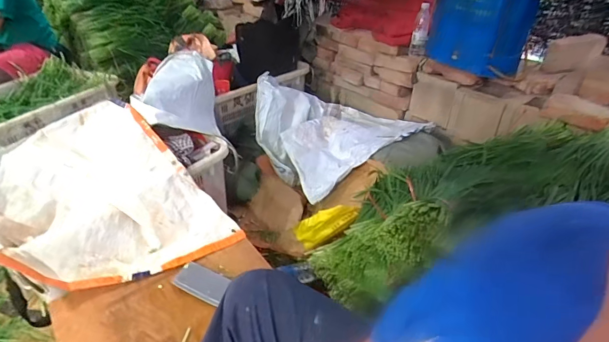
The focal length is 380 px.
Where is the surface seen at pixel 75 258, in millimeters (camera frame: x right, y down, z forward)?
(-543, 208, 896)

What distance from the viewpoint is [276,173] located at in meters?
1.60

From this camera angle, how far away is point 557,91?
1.35 meters

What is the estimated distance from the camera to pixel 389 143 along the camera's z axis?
1506 mm

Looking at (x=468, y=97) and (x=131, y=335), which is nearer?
(x=131, y=335)

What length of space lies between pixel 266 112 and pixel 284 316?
1.16 metres

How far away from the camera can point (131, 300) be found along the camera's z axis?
846 mm

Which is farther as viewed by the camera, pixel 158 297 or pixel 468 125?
pixel 468 125

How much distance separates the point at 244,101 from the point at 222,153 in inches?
22.41

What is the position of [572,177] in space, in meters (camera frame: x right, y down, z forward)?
(0.711, 0.017, 1.002)

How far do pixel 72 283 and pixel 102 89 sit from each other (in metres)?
1.11

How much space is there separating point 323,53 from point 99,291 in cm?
158.3

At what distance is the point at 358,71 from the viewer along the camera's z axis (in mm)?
1858

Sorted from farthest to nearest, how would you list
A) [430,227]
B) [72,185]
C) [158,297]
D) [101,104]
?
[101,104] > [72,185] > [158,297] > [430,227]

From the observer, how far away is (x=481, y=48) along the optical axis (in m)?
1.39

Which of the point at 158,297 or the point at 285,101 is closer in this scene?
the point at 158,297

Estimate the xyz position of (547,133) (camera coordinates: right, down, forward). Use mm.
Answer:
(792, -124, 1236)

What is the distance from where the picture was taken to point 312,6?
186.5cm

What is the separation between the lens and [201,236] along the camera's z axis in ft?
3.30

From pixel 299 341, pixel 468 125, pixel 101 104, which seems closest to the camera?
pixel 299 341

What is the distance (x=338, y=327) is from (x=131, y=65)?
221.9cm

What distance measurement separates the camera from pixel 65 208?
120.8cm

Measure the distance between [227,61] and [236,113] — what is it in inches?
10.12
